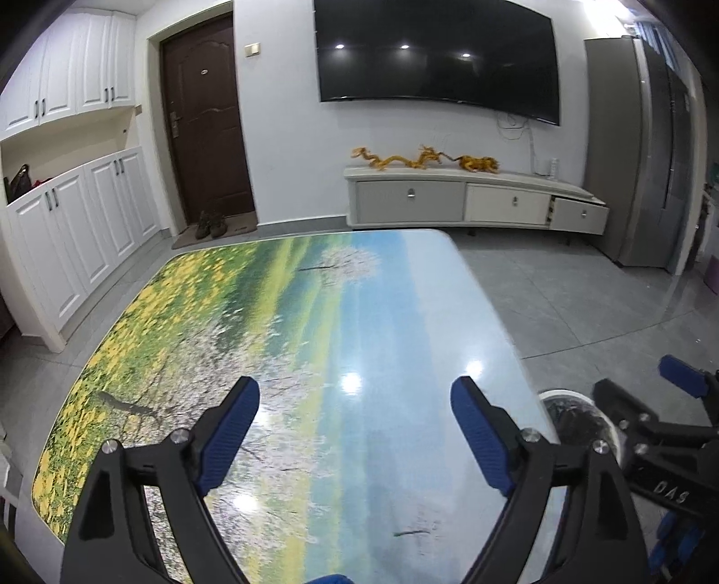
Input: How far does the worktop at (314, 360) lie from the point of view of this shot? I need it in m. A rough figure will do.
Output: 0.3 m
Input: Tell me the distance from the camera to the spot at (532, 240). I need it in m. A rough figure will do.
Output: 1.5 m
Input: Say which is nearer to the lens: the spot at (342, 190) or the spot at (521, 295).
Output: The spot at (521, 295)
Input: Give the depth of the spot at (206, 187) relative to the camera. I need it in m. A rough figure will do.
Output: 2.1 m
